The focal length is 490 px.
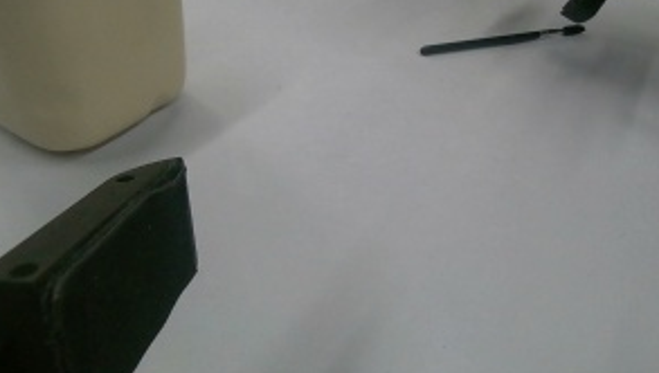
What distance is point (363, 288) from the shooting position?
19.9cm

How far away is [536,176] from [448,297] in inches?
4.04

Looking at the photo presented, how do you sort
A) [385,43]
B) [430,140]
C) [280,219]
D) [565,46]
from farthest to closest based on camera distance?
[565,46] → [385,43] → [430,140] → [280,219]

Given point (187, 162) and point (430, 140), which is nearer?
point (187, 162)

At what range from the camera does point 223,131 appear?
255 mm

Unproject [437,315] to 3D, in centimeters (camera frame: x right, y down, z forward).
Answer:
(4.4, 5.2, 19.4)

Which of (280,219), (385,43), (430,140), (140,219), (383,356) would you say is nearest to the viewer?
(140,219)

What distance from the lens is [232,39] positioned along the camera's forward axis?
0.316 m

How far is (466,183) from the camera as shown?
0.819ft

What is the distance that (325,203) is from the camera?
0.228 m

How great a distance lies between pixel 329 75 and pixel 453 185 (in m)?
0.108

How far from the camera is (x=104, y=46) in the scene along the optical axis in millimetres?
201

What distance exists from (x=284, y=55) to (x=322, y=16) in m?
0.063

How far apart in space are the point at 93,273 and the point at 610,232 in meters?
0.244

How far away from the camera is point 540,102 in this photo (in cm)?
31.3

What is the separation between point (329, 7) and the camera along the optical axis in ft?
1.192

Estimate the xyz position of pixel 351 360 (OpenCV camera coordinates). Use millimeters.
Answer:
(9, 63, 178)

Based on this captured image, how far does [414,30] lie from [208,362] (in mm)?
277

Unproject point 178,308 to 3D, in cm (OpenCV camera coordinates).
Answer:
(-5.4, 4.4, 18.4)

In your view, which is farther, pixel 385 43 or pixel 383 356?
pixel 385 43

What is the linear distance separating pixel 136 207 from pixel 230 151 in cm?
17.0

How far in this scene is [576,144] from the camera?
286 millimetres
